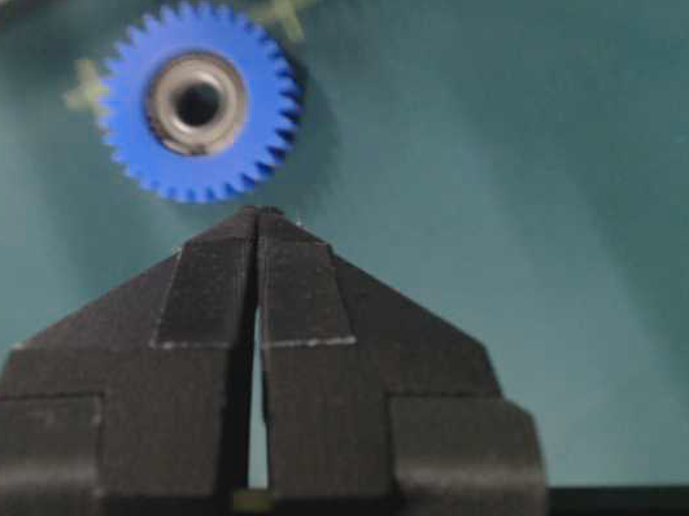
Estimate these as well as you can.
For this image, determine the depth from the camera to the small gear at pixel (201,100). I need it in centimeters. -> 27 centimeters
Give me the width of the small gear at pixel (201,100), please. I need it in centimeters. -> 6 centimeters
